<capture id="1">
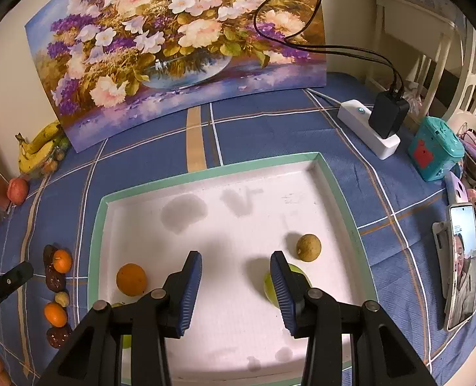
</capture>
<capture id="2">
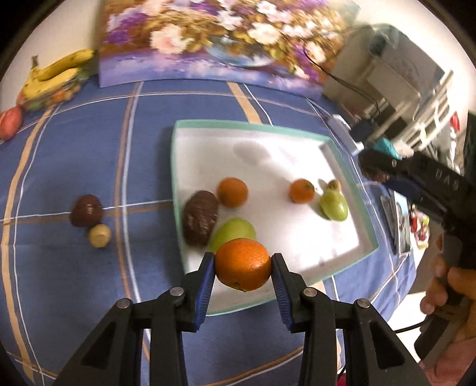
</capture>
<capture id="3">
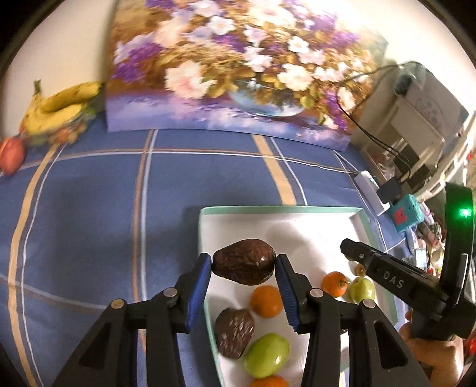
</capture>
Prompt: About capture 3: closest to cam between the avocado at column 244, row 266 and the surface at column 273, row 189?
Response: The avocado at column 244, row 266.

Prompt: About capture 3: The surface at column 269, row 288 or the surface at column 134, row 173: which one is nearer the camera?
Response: The surface at column 269, row 288.

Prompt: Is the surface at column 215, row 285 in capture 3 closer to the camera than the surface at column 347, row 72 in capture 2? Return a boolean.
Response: True

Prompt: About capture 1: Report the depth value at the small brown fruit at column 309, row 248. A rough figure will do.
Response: 17 centimeters.

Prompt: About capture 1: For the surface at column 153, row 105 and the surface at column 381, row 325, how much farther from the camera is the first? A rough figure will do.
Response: 29 centimeters.

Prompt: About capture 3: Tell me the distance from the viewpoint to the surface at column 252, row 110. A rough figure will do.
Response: 32 centimeters.

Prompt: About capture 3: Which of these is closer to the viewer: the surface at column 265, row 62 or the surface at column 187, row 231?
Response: The surface at column 187, row 231.

